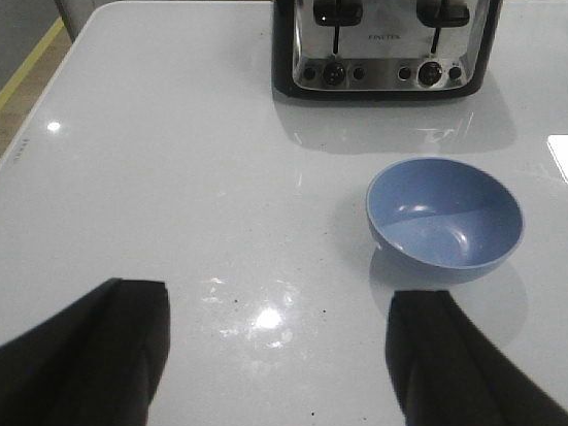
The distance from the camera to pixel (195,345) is 16.5 inches.
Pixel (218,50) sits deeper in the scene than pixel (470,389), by 26.2 inches.
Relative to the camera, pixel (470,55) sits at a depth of 23.3 inches.
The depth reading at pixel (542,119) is 24.3 inches.
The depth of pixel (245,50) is 29.3 inches.
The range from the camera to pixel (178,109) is 25.4 inches.
